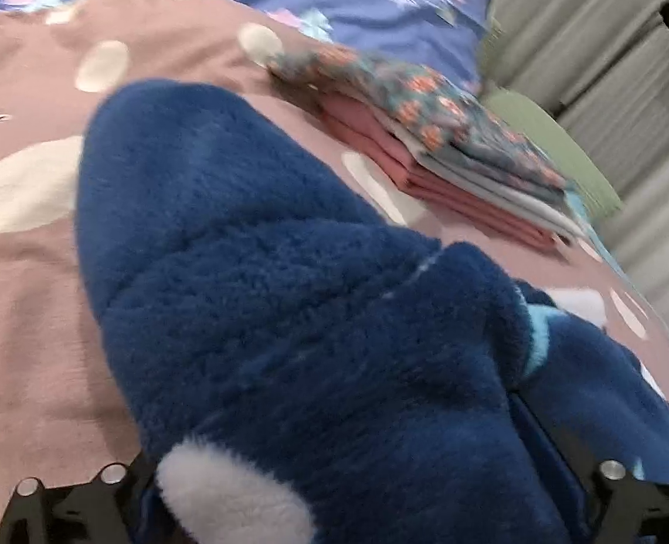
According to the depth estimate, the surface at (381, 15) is 74 centimetres from the camera.
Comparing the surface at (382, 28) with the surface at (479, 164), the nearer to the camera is the surface at (479, 164).
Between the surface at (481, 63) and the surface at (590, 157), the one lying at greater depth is the surface at (481, 63).
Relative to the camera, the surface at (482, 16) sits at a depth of 87 centimetres.
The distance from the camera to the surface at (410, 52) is 80 centimetres.
